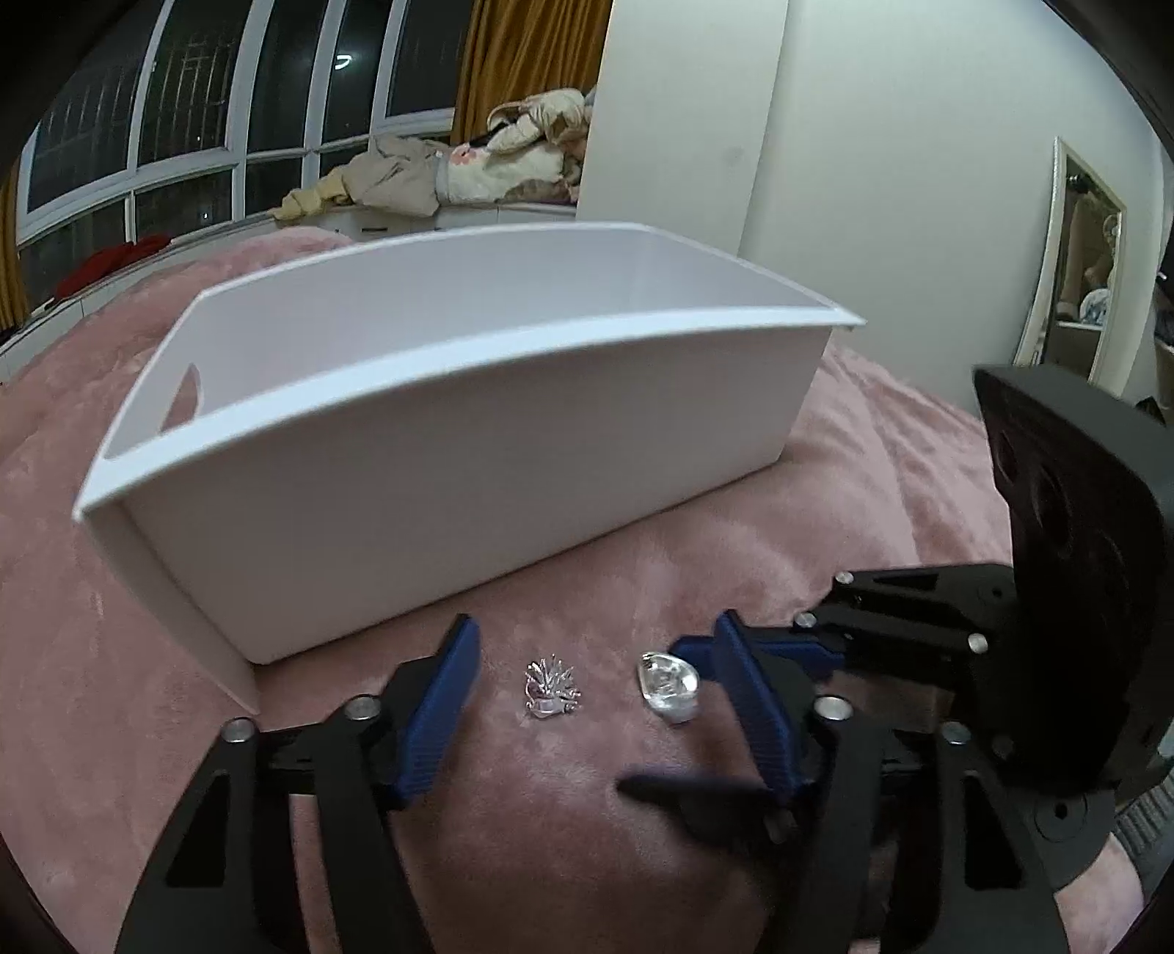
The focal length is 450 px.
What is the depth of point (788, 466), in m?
0.235
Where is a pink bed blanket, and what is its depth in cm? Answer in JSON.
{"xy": [843, 557], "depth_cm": 18.6}
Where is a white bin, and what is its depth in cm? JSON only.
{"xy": [456, 470], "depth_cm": 11.8}
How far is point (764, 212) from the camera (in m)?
0.808
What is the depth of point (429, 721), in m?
0.076
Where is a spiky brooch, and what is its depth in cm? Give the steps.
Pixel: (551, 686)
Edge pixels: (523, 693), (574, 681)
Apparent size = √((574 - 523)² + (693 - 681)²) = 52 px
Actual size ≈ 1.6 cm
Distance from the camera = focal length × actual size / apparent size = 450 × 1.6 / 52 = 13.8 cm
